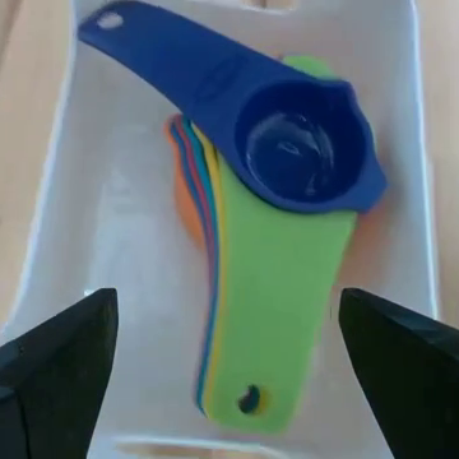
Operator: Which direction and how far sideways to align the fingertips with the dark blue measuring cup?
Robot: right by 1.0 inches
Operator: Tell me the up/down offset of the dark blue measuring cup relative to the end effector's line of sight in the wrist image.
Robot: up by 1.6 inches
Operator: How far does the camera sit from the dark blue measuring cup?
Robot: ~6.5 inches
